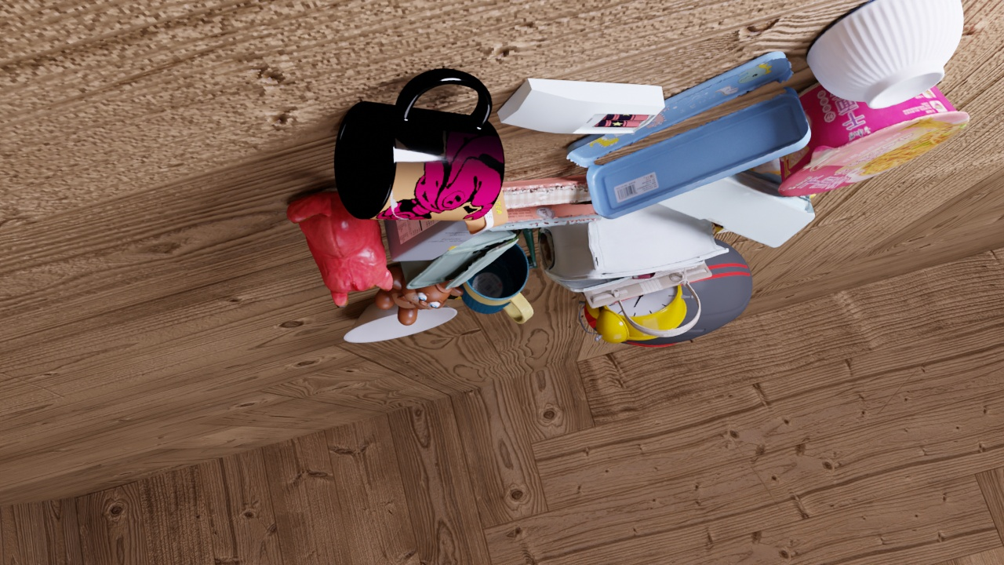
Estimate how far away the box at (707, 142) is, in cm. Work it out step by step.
Edges: (588, 189), (797, 95)
Real span ~ 20.9 cm
Span in pixels = sqrt((797 - 588)**2 + (189 - 95)**2) = 229 px
Focal length ~ 720 px
Depth = focal length * real span / span in pixels = 720 * 20.9 / 229 = 65.7 cm
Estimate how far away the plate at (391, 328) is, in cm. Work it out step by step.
Edges: (347, 332), (454, 317)
Real span ~ 16.5 cm
Span in pixels = sqrt((454 - 347)**2 + (332 - 317)**2) = 108 px
Depth = focal length * real span / span in pixels = 720 * 16.5 / 108 = 110.0 cm
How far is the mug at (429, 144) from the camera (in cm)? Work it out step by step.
Edges: (334, 151), (504, 151)
Real span ~ 12.4 cm
Span in pixels = 504 - 334 = 170 px
Depth = focal length * real span / span in pixels = 720 * 12.4 / 170 = 52.5 cm
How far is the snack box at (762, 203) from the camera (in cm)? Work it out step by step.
Edges: (705, 210), (814, 210)
Real span ~ 13.7 cm
Span in pixels = 814 - 705 = 109 px
Depth = focal length * real span / span in pixels = 720 * 13.7 / 109 = 90.5 cm
